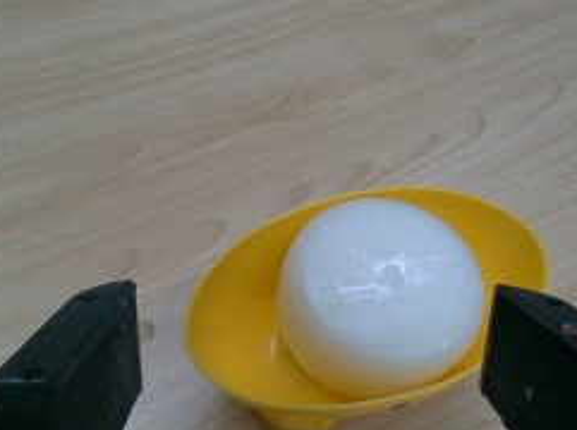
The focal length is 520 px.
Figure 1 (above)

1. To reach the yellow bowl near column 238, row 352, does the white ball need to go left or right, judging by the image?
left
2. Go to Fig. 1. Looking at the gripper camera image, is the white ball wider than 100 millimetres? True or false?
false
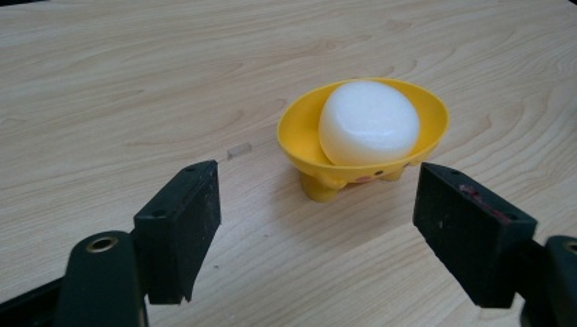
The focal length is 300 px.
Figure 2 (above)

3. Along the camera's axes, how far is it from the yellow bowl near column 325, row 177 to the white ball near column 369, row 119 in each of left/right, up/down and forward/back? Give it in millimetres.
28 right / 37 up / 2 forward
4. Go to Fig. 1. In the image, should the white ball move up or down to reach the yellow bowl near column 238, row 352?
down
